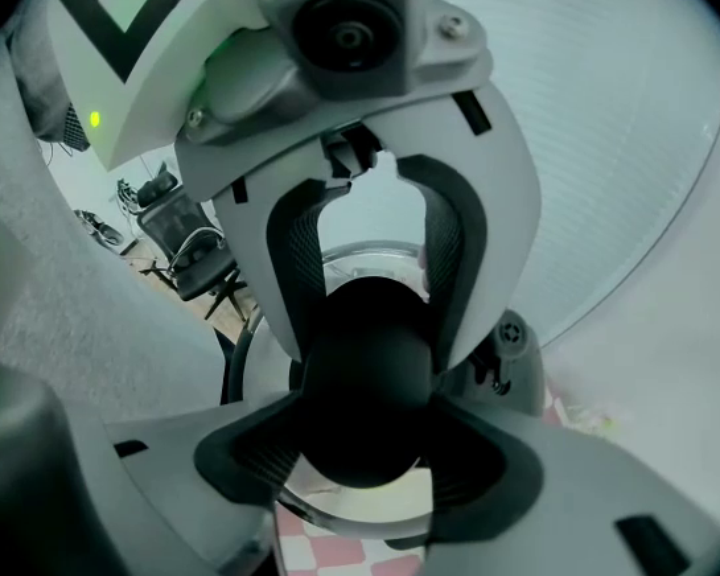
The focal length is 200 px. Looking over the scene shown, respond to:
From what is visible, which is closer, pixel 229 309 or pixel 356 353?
pixel 356 353

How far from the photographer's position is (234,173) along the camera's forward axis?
6.6 centimetres

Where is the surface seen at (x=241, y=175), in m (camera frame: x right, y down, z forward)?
(-0.046, -0.044, 0.067)

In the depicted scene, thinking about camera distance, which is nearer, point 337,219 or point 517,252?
point 517,252

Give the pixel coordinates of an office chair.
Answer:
(192, 247)

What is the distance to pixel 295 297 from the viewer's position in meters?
0.099

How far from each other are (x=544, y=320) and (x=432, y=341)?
62.6cm

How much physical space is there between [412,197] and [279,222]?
18.24 inches

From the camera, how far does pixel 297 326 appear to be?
0.104 meters

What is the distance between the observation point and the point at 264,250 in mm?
85

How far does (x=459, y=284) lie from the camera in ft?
0.261

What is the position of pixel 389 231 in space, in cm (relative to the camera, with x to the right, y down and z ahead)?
(8.5, -16.6, 57.8)

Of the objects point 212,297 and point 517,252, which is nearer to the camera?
point 517,252

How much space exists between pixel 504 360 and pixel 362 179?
531 millimetres

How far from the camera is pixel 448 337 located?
0.093m

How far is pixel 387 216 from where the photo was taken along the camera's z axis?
0.546 m

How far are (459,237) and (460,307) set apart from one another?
0.101ft

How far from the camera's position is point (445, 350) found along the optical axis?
0.312 feet
